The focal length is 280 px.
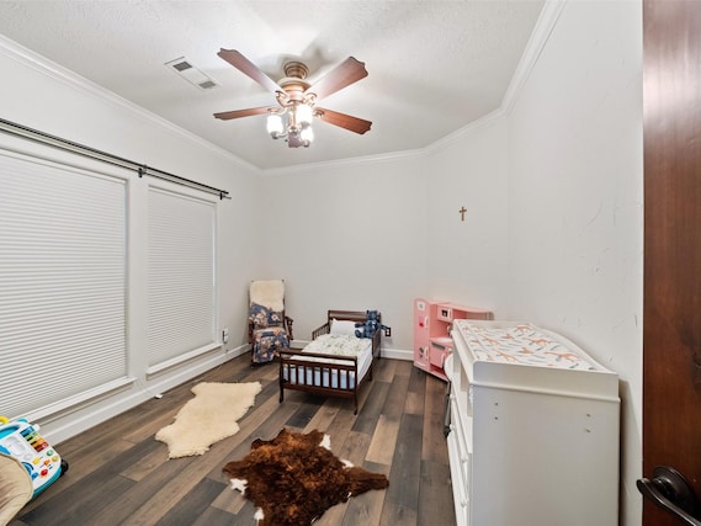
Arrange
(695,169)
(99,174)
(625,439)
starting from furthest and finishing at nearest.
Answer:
1. (99,174)
2. (625,439)
3. (695,169)

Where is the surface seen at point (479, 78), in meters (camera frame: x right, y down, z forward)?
(0.98, -1.42, 2.17)

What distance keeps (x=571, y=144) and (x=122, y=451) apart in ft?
10.8

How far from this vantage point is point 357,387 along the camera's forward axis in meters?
2.57

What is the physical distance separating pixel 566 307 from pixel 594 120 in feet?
2.82

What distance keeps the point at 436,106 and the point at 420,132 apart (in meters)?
0.50

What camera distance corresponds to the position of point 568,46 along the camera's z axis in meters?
1.40

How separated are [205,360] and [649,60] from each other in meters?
3.85

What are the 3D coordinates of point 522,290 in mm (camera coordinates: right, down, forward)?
(1346, 214, 2231)

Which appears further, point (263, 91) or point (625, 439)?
point (263, 91)

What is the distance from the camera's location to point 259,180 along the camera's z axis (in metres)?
4.20

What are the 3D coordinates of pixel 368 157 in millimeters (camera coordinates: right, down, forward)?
(231, -1429, 3738)

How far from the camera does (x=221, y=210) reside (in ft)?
11.3

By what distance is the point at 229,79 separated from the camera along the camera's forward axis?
6.71 feet

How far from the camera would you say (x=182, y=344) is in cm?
294

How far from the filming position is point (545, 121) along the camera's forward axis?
1710 mm

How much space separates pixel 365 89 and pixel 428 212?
1.77 meters

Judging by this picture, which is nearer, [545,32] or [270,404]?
[545,32]

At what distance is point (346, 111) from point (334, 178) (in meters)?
1.43

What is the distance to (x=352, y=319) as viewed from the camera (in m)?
3.69

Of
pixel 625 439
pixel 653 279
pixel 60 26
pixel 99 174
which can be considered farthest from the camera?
pixel 99 174

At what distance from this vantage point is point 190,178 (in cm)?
300

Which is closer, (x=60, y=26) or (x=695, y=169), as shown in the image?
(x=695, y=169)
